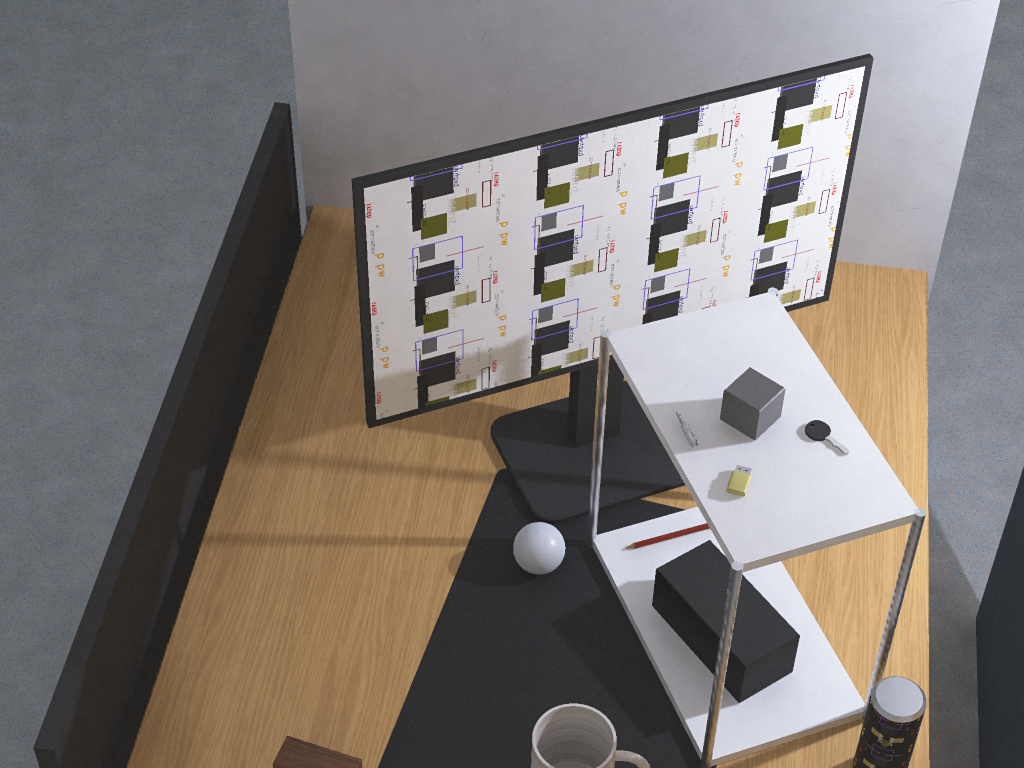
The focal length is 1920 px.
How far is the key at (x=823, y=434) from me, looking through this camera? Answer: 5.9 feet
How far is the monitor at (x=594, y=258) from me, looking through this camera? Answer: 6.5 feet
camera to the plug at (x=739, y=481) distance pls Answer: 5.7 feet
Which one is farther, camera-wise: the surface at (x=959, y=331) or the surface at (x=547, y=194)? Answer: the surface at (x=959, y=331)
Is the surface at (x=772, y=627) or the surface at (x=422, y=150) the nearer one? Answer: the surface at (x=772, y=627)
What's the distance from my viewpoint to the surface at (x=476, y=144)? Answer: 7.9 feet
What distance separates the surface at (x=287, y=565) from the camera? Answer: 6.9 feet
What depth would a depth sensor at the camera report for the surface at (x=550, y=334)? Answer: 6.7 feet
